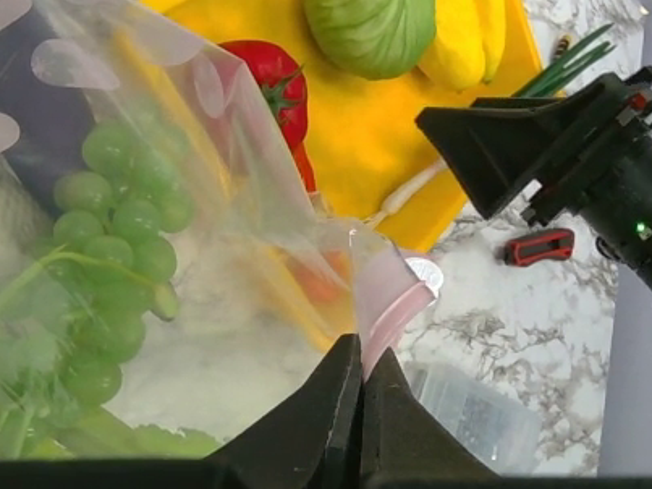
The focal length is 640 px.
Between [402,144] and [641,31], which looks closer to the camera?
[402,144]

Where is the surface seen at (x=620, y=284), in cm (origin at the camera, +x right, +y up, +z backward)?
(43.8, -5.8, -90.2)

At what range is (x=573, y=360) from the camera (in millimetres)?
798

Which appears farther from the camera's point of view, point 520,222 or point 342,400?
point 520,222

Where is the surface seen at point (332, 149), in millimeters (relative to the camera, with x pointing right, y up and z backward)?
(6, 74, -505)

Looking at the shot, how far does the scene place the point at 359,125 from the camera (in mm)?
525

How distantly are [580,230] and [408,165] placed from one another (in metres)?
0.354

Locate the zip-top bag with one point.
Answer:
(62, 127)

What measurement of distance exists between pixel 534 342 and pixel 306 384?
67.6 cm

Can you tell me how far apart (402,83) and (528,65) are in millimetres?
135

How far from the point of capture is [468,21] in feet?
1.748

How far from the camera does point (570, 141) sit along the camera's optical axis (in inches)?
12.17

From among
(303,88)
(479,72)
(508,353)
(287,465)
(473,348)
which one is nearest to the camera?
(287,465)

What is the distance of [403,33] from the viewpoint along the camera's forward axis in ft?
1.457

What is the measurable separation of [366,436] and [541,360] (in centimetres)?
70.8

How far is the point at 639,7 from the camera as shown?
920 mm

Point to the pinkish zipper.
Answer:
(389, 289)

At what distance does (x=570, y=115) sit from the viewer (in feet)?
1.034

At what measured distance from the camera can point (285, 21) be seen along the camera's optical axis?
1.551 feet
